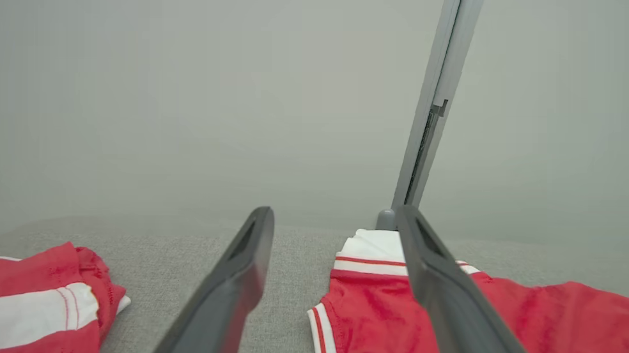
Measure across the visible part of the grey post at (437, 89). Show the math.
Physical size ≈ 7.0 cm
Opposite edges: (422, 85), (454, 94)
Size in the image = √((454 − 422)² + (94 − 85)²) = 33 px
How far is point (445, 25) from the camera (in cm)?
58.2
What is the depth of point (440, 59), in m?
0.610
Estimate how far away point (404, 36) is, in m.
0.582
